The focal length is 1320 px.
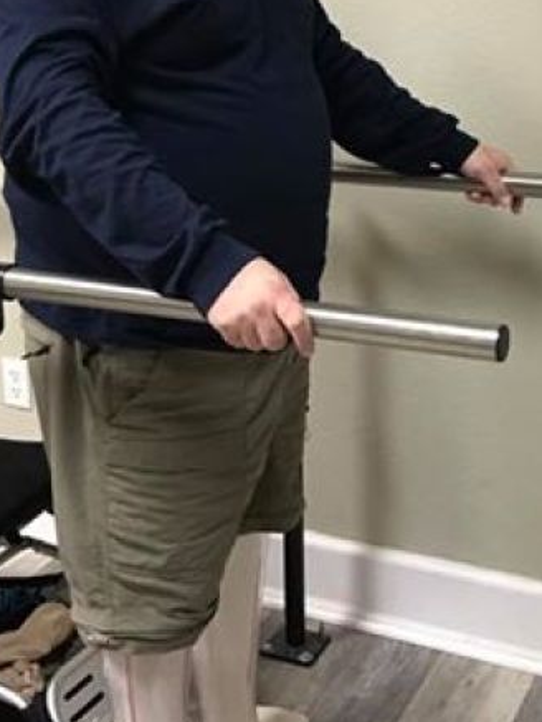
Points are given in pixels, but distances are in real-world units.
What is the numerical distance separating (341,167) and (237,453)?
0.46 meters

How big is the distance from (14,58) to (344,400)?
111cm

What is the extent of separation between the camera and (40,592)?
2111mm

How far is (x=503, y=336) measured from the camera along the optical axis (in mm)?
1153

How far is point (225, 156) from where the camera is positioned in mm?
1433

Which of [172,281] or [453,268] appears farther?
[453,268]

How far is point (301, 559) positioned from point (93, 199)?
1.07 metres

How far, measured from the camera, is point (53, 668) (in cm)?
194

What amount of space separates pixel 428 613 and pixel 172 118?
46.1 inches

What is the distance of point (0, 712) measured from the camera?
1.86m

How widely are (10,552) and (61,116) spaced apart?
948mm

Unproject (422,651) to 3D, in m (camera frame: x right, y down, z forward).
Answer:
(0.25, 0.48, 2.27)

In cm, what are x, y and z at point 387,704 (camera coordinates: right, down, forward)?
(18, 54, 214)

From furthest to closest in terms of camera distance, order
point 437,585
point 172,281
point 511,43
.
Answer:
1. point 437,585
2. point 511,43
3. point 172,281

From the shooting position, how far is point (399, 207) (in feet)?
6.81

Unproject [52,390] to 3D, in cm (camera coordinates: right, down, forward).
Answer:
(-26, 3, 159)

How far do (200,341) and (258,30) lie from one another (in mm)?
355

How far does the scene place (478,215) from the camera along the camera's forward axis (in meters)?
2.02

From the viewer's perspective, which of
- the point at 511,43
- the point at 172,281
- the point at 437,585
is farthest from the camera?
the point at 437,585

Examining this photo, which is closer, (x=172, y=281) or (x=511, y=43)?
(x=172, y=281)

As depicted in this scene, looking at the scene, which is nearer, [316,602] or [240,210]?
[240,210]

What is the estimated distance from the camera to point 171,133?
55.5 inches

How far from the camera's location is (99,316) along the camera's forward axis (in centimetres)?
148
